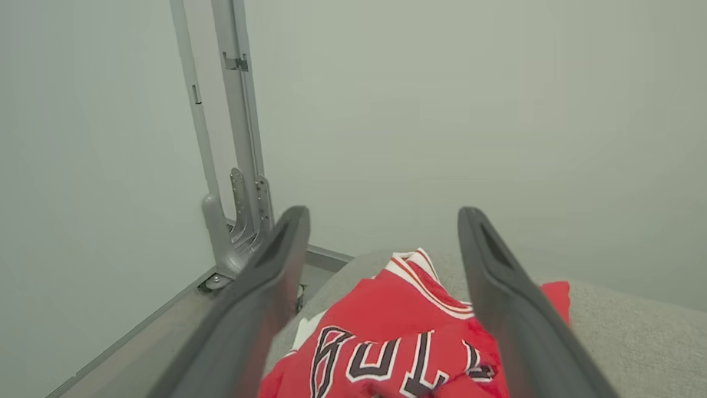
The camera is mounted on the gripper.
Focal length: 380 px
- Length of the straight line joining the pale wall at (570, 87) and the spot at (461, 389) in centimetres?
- 50.9 centimeters
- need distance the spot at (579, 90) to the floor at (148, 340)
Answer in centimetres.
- 88.6 centimeters
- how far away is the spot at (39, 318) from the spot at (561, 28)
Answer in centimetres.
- 86.8 centimeters
